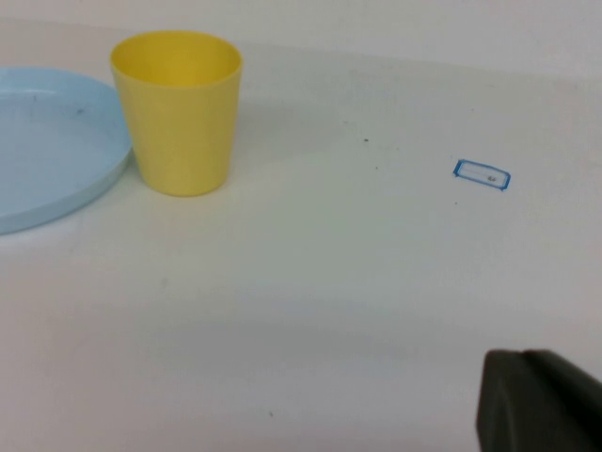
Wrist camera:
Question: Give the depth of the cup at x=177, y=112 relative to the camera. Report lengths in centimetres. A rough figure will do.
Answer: I'd estimate 33 cm.

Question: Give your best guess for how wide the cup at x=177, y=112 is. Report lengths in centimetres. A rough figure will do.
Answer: Roughly 7 cm.

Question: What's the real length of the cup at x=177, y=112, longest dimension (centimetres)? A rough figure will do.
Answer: Roughly 11 cm.

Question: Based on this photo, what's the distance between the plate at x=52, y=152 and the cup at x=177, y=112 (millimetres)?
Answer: The distance is about 128 mm.

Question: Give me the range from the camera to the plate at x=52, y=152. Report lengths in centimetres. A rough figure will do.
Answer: Roughly 40 cm from the viewpoint.

